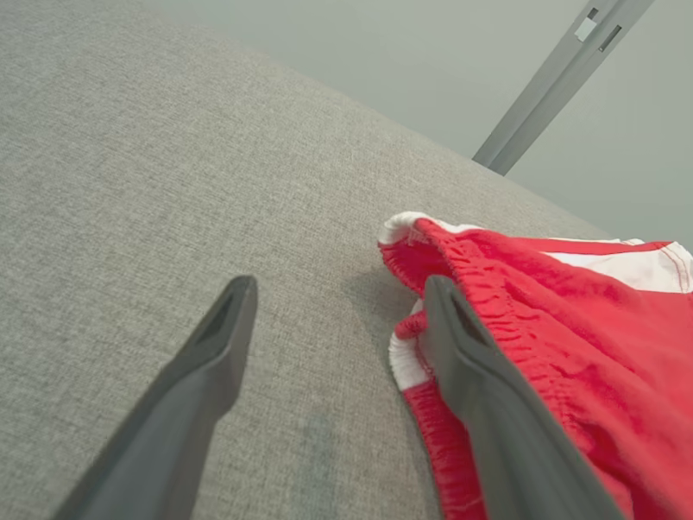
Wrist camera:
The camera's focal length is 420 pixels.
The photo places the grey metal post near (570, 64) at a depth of 0.592 meters.
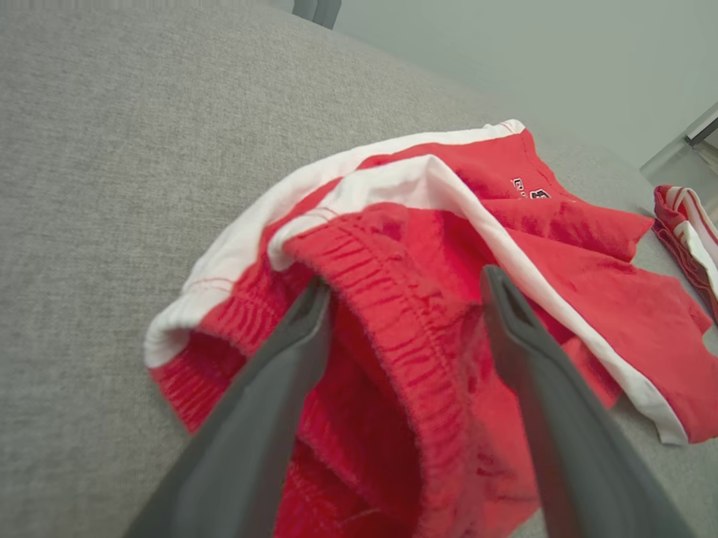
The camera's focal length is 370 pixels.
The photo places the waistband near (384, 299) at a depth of 0.088 meters.
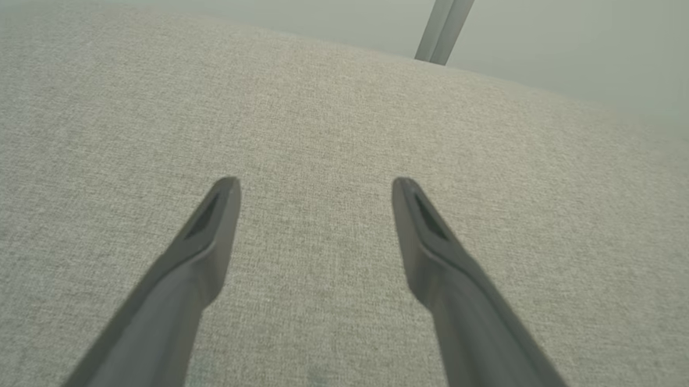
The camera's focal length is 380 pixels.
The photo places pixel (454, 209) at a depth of 0.242 meters.
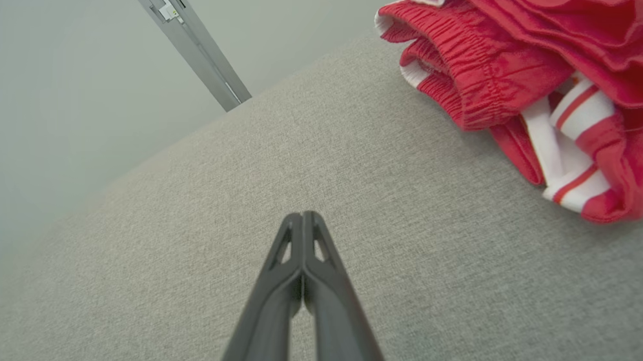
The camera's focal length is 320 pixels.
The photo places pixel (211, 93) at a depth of 0.715 meters.
